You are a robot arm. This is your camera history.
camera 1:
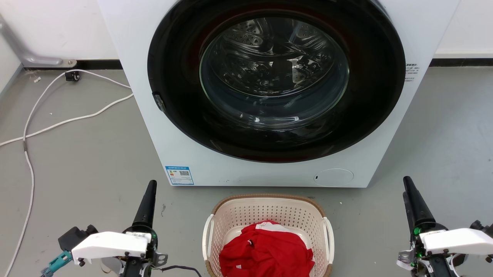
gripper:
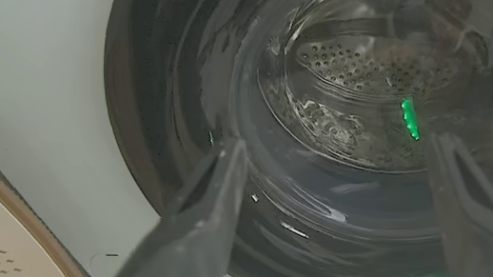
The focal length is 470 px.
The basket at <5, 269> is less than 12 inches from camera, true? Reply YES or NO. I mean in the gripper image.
NO
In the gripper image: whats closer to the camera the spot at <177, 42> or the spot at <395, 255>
the spot at <177, 42>
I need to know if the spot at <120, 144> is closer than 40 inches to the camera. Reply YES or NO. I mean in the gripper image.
YES
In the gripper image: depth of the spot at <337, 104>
approx. 18.9 inches
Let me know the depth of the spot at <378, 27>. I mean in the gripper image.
approx. 16.1 inches
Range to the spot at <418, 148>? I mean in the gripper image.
approx. 18.9 inches
